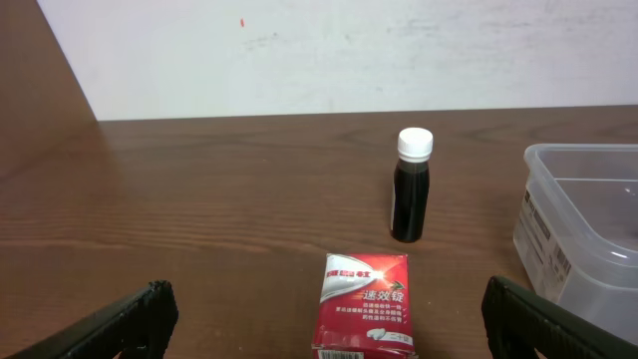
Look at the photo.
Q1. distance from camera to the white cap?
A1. 0.280 metres

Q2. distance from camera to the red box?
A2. 0.221 metres

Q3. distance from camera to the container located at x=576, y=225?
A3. 0.199 metres

